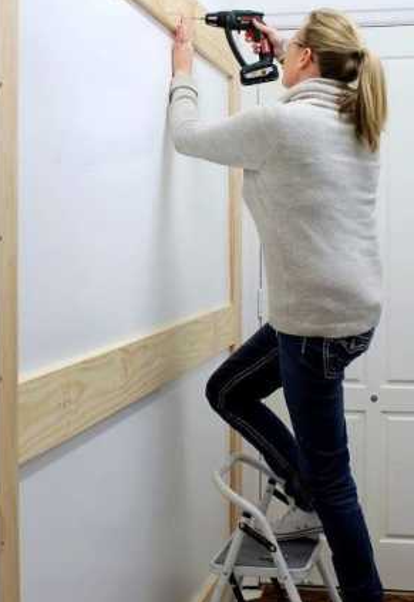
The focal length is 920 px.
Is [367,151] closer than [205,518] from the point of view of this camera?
Yes

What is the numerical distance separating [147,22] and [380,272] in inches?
32.3

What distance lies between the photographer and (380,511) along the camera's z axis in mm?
3348

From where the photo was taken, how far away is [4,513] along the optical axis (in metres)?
1.43

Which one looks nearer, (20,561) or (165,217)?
(20,561)

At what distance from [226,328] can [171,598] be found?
0.98 m

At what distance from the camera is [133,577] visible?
210 cm

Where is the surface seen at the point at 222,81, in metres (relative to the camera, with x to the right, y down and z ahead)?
(0.05, -0.72, 3.02)

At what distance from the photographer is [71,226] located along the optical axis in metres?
1.73

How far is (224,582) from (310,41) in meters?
1.35

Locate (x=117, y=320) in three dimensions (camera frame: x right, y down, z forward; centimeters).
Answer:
(-19, 4, 199)

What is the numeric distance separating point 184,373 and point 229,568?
1.74ft

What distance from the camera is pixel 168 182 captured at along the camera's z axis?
2.38m

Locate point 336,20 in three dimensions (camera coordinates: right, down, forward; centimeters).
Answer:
(31, -67, 221)

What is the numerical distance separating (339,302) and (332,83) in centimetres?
52

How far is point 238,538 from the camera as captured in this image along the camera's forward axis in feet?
7.55

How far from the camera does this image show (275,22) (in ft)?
11.0

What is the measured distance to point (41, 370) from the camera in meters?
1.60

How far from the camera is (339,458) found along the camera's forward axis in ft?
7.23

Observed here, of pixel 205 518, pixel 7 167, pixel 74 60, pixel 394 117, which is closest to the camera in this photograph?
pixel 7 167

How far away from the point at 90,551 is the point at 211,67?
161 cm

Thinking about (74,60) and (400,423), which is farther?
(400,423)

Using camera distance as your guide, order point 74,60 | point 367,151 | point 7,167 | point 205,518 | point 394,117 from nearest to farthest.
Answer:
point 7,167 < point 74,60 < point 367,151 < point 205,518 < point 394,117
